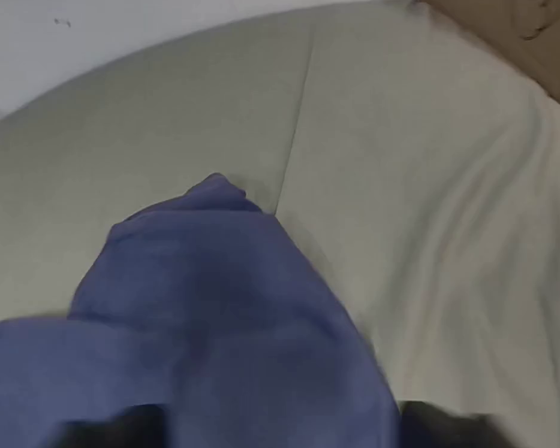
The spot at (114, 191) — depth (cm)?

The camera is 36.5 centimetres from the spot at (114, 191).

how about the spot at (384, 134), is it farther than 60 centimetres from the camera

No.

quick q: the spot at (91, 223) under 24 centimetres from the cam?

No.

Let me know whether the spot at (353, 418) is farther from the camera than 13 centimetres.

Yes.

